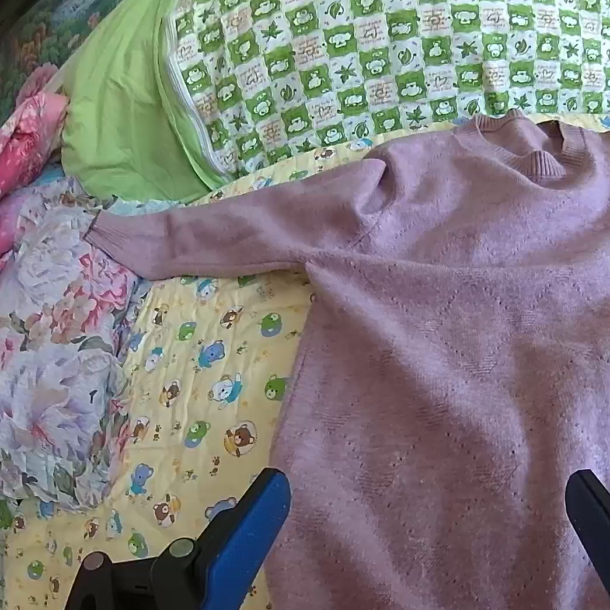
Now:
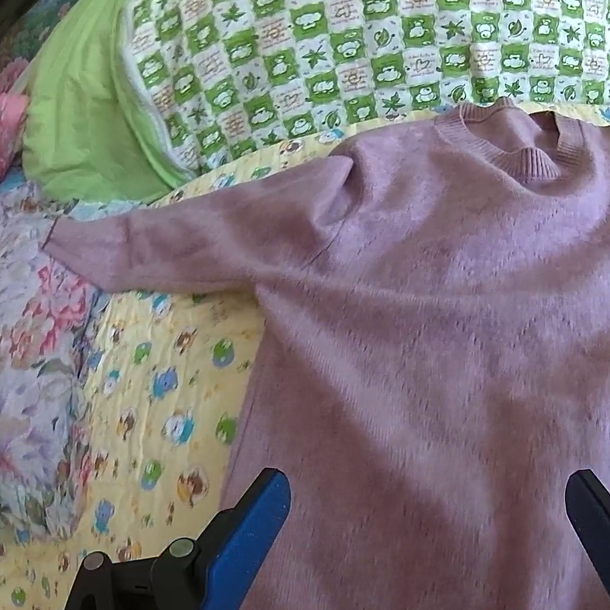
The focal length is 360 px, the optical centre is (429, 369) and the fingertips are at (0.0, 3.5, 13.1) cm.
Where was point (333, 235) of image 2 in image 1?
[373, 223]
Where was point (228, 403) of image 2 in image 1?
[277, 365]
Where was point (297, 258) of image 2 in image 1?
[342, 241]
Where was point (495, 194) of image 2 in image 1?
[510, 189]
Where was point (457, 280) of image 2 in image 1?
[482, 259]
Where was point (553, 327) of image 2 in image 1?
[565, 292]
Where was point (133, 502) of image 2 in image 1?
[175, 461]
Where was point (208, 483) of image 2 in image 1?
[256, 435]
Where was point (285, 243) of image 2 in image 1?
[330, 229]
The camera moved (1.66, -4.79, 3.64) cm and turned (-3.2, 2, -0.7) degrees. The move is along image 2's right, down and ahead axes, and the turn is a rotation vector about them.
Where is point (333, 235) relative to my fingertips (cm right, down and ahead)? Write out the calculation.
Same point in image 1: (373, 223)
Lens distortion: noticeable, but triangulation still works here
With the camera's turn undone = (373, 223) rotated by (3.2, -2, 0.7) degrees = (360, 197)
Shift in y = 197 - 235 = -38 px
Pixels from centre = 197 - 369 = -172 px
Depth = (focal length · move down - pixels from centre · move ahead) / shift = (360 · (-4.79) - (-172) · 3.64) / (-38) = (-1724.4 - (-626.08)) / (-38) = -1098.32 / (-38) = 28.9 cm
Right of the camera ≈ -8.3 cm
Down from the camera ≈ -11.7 cm
From the fingertips = (right, down, depth) - fingertips = (-8.3, -11.7, 28.9) - (0.0, 3.5, 13.1) = (-8.3, -15.2, 15.8) cm
Would closing now pinch that exact spot? no
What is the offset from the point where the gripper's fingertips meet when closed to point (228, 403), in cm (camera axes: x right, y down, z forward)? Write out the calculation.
Same point in image 1: (277, 365)
Lens distortion: too large to triangulate
Depth by eye ≈ 24.2 cm
Right of the camera ≈ -15.2 cm
Down from the camera ≈ 2.5 cm
From the fingertips = (right, down, depth) - fingertips = (-15.2, 2.5, 24.2) - (0.0, 3.5, 13.1) = (-15.2, -1.0, 11.1) cm
Would closing now pinch that exact spot? no
